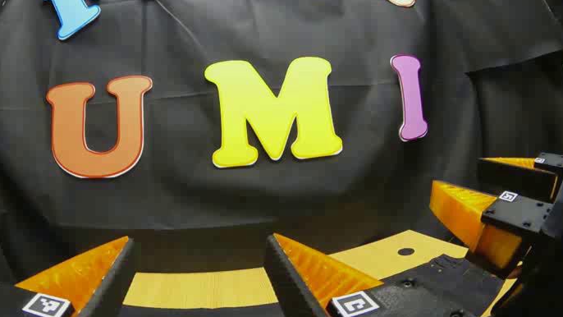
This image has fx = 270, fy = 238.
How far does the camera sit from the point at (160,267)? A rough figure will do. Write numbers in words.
sixty-one centimetres

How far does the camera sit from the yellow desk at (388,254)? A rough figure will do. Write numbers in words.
sixty-nine centimetres

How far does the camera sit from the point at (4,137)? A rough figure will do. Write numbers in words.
forty-two centimetres

